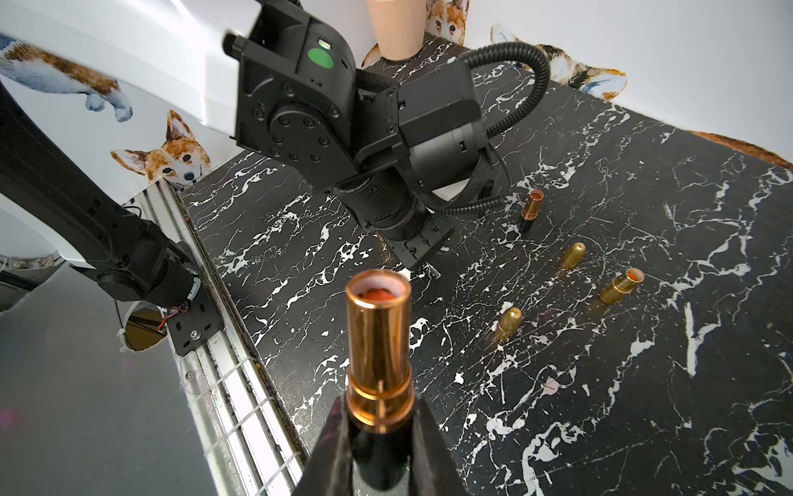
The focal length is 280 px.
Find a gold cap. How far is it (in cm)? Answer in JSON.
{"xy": [381, 395], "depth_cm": 7.1}
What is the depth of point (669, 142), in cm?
43.2
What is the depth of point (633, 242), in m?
0.371
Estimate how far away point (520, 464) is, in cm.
28.4
